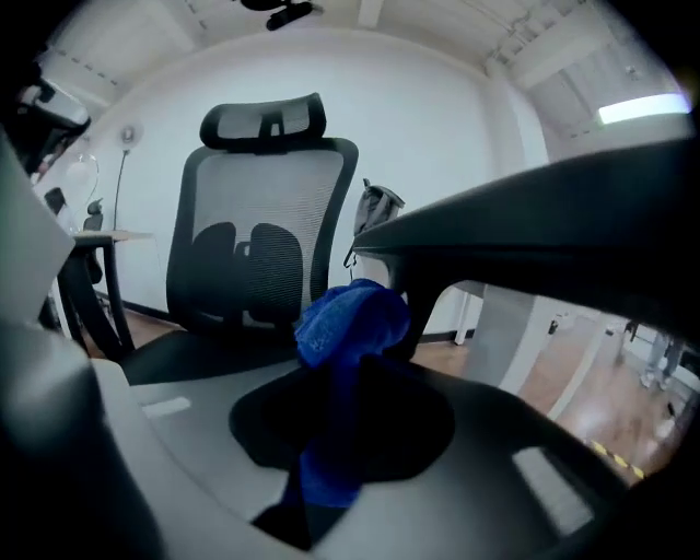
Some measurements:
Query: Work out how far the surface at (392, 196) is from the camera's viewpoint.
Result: 69.8 cm
